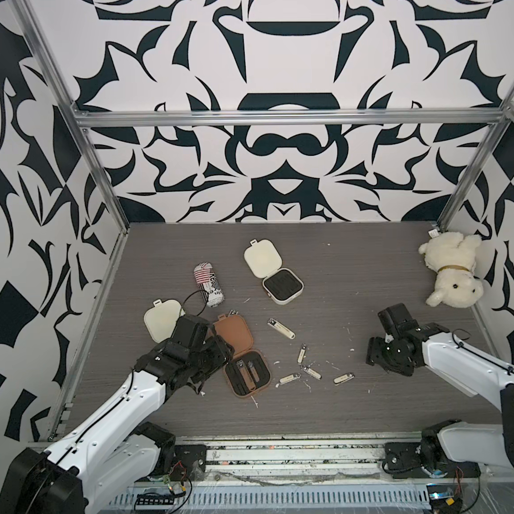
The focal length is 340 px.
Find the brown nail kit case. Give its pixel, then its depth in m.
(247, 374), 0.867 m
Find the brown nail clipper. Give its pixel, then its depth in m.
(240, 364), 0.882 m
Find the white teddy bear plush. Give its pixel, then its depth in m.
(451, 255), 1.030 m
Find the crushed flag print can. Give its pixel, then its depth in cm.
(204, 274), 105.0 cm
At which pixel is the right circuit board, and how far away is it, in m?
(444, 505), 0.721 m
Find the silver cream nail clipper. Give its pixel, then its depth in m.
(281, 328), 0.964 m
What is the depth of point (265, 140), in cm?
102.2
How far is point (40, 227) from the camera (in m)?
0.833
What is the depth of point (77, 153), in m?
1.000
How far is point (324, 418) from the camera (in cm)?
82.1
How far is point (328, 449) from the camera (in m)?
0.782
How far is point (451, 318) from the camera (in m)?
0.995
